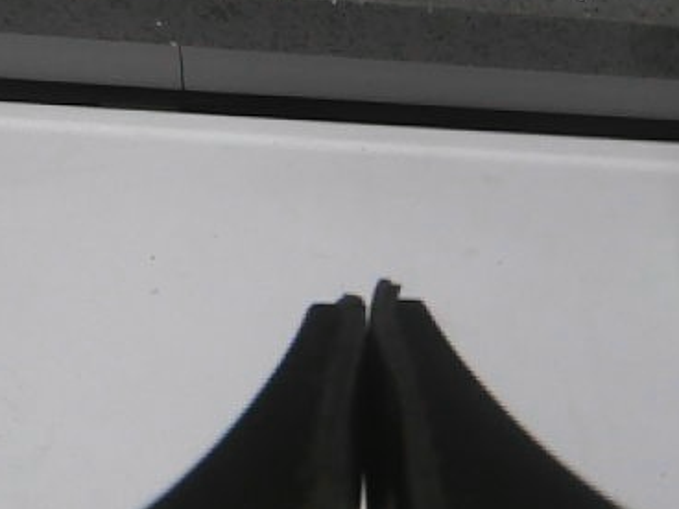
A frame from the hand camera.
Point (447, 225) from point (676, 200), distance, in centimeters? 13.5 centimeters
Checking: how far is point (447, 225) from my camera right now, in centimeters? 48.7 centimeters
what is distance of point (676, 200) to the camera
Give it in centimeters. 50.9 centimeters
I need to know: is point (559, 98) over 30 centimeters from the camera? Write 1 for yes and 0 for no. 1
